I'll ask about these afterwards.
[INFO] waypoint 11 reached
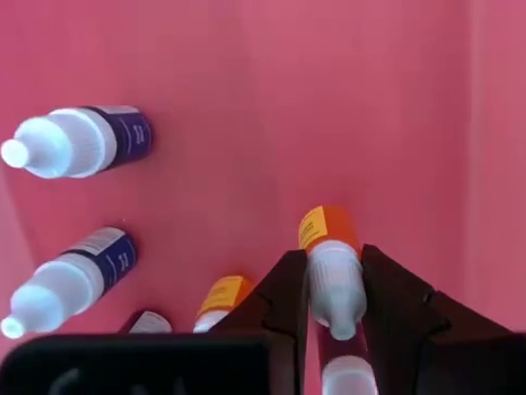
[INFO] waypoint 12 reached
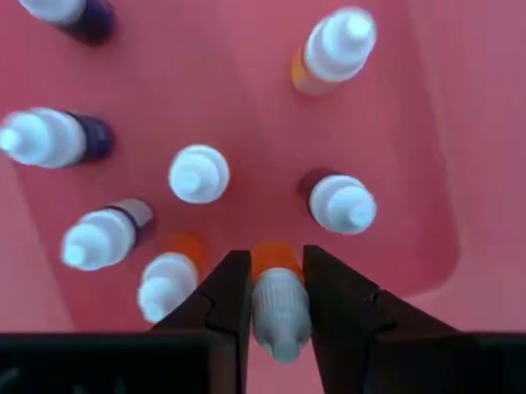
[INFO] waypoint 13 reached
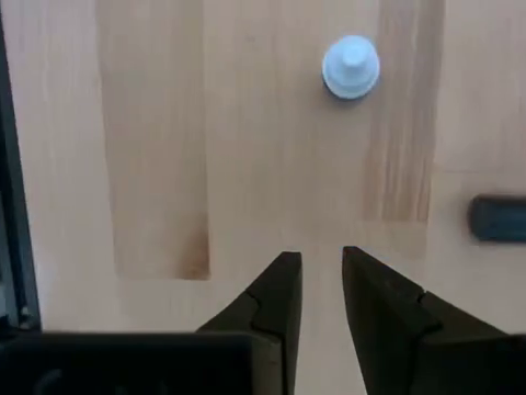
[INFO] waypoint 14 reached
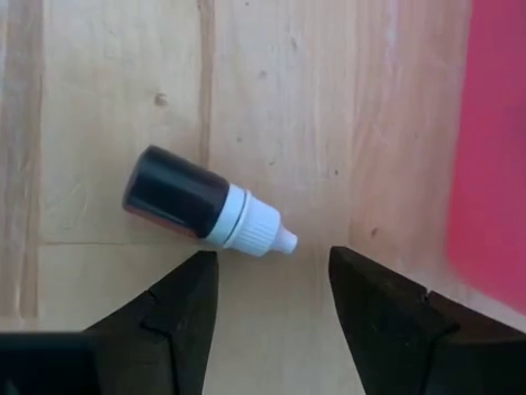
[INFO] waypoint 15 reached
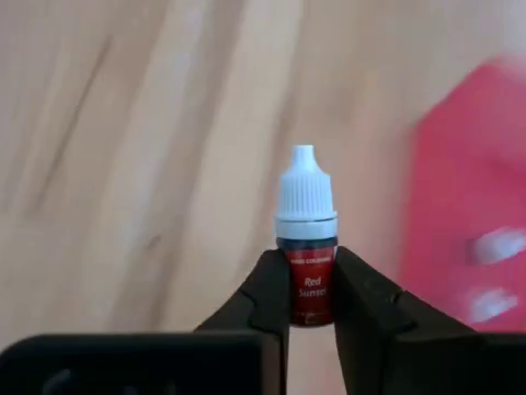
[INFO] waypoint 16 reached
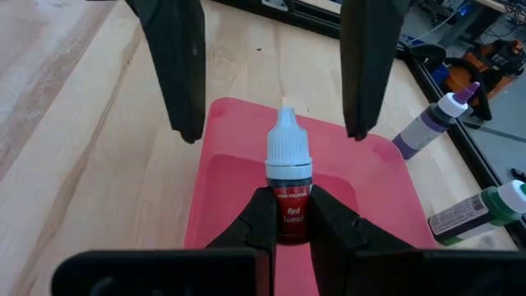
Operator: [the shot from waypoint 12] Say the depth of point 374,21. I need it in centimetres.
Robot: around 13.3 centimeters
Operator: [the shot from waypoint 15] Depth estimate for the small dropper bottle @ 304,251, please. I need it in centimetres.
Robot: around 9.2 centimeters
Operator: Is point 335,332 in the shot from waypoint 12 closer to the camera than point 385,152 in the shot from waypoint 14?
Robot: yes
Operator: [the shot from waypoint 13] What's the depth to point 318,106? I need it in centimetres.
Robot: around 14.0 centimeters
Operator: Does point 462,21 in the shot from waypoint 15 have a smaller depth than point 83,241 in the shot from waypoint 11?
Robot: no
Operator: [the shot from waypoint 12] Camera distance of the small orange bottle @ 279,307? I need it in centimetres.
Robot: around 8.3 centimeters
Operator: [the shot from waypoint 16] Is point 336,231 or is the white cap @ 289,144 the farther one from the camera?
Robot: the white cap @ 289,144
